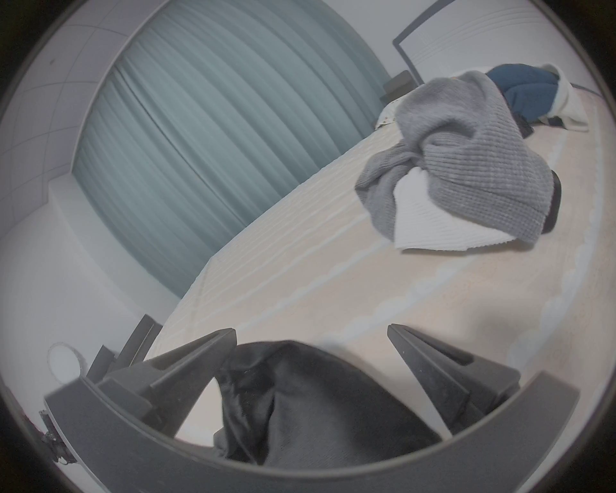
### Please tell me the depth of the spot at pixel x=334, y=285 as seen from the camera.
17.6 centimeters

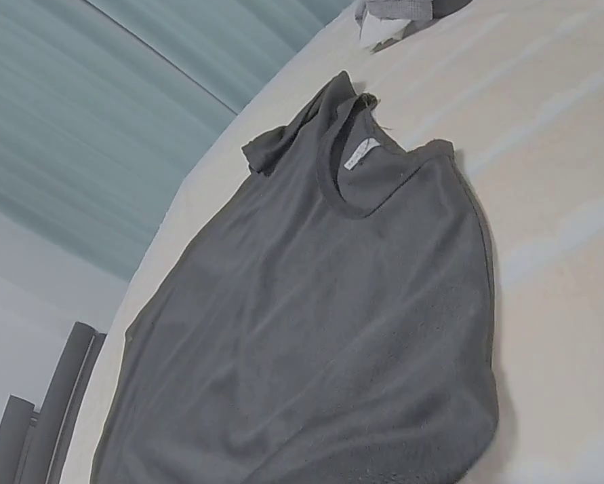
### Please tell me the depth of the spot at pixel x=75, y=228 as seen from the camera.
229.5 centimeters

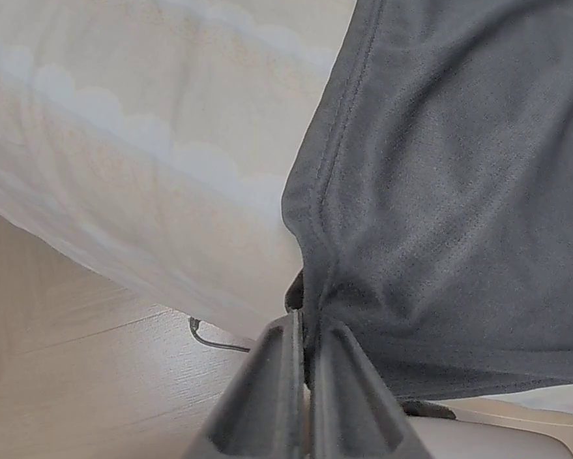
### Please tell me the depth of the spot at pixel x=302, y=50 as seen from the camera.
15.0 centimeters

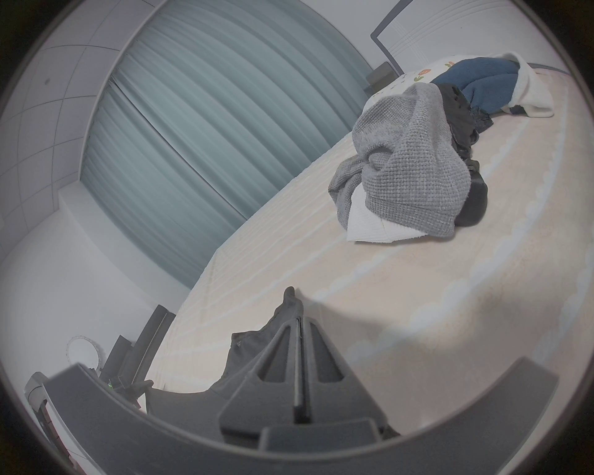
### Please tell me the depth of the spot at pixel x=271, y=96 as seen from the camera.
95.2 centimeters

